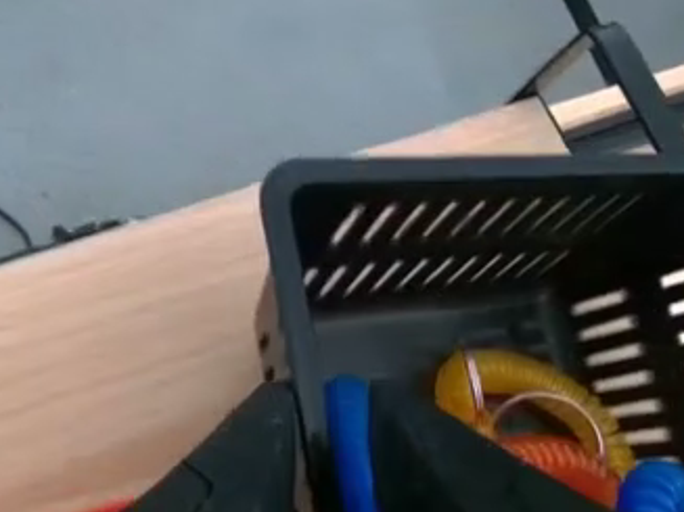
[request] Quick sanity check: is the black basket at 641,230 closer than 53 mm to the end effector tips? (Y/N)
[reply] N.
